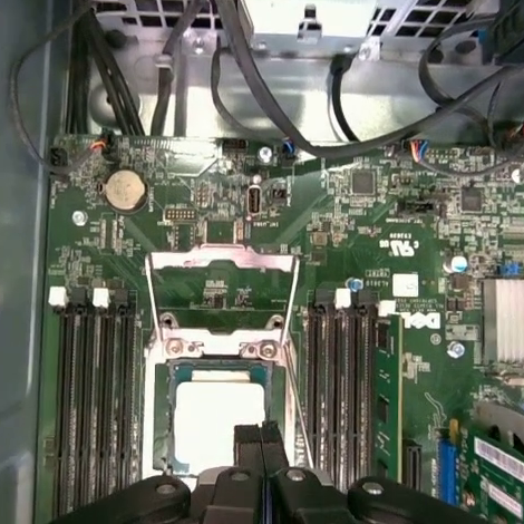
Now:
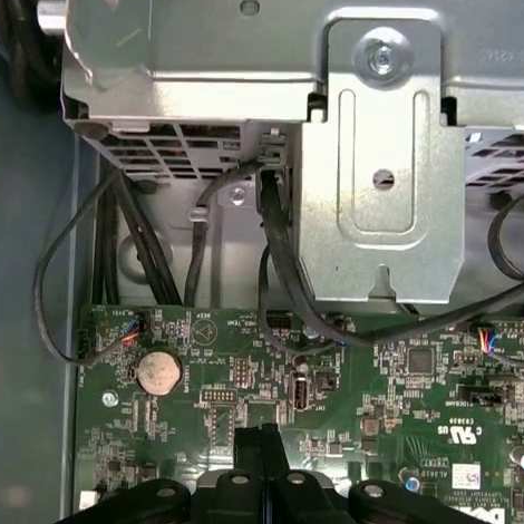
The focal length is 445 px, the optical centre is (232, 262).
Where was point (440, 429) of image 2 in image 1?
[382, 243]
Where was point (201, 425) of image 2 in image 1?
[164, 240]
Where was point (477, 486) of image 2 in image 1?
[415, 293]
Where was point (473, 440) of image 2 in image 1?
[411, 253]
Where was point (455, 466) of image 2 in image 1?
[395, 276]
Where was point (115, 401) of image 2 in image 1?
[84, 220]
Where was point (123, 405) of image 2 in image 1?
[91, 224]
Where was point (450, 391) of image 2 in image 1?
[390, 210]
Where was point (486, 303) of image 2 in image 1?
[417, 123]
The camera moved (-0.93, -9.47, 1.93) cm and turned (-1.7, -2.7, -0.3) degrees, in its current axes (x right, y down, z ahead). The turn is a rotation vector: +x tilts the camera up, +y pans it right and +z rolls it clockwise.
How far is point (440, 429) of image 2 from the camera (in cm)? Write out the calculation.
In image 1: (382, 243)
Lens distortion: small
Without the rotation = (382, 243) rotated by (1.7, 2.7, 0.3) degrees = (406, 230)
Shift in y = 230 - 429 = -199 px
Pixels from centre = 230 - 262 = -32 px
Depth = (focal length * move down - pixels from centre * move ahead) / shift = (445 * (-9.47) - (-32) * 1.93) / (-199) = (-4214.15 - (-61.76)) / (-199) = -4152.39 / (-199) = 20.9 cm
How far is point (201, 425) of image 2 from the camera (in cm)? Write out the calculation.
In image 1: (164, 240)
Lens distortion: small
Without the rotation = (164, 240) rotated by (1.7, 2.7, 0.3) degrees = (185, 227)
Shift in y = 227 - 425 = -198 px
Pixels from centre = 227 - 262 = -35 px
Depth = (focal length * move down - pixels from centre * move ahead) / shift = (445 * (-9.47) - (-35) * 1.93) / (-198) = (-4214.15 - (-67.55)) / (-198) = -4146.6 / (-198) = 20.9 cm
